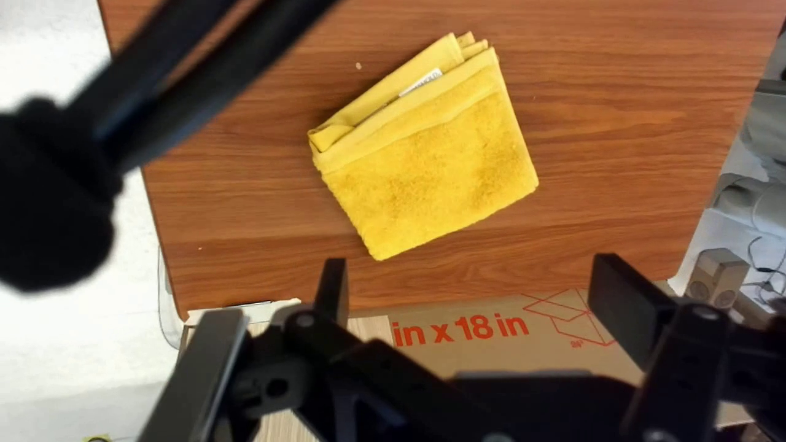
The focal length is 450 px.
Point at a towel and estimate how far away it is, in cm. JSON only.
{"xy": [424, 163], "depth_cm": 43.5}
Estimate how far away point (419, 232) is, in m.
0.469
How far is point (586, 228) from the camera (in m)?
0.544
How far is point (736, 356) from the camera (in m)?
0.111
